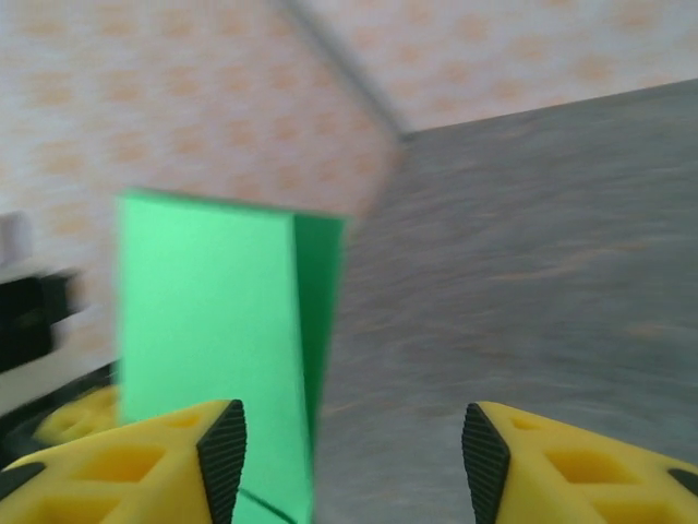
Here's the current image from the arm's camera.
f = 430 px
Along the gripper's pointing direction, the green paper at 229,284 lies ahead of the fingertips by 44 mm.
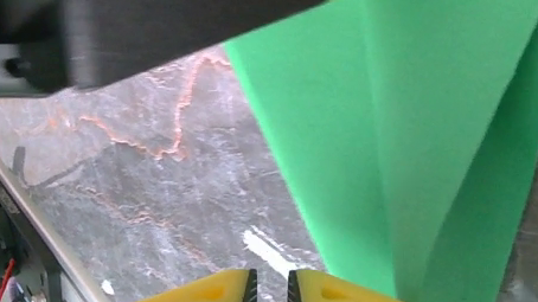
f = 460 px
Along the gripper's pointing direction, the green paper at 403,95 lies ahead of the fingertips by 22 mm.
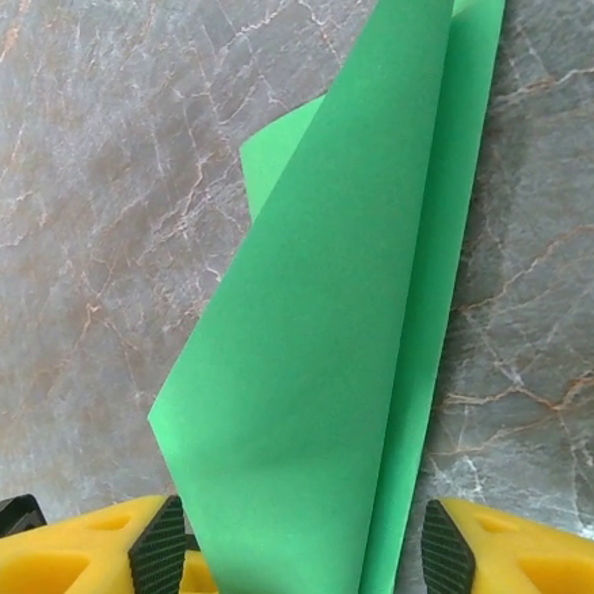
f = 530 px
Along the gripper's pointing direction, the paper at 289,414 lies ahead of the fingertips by 12 mm.
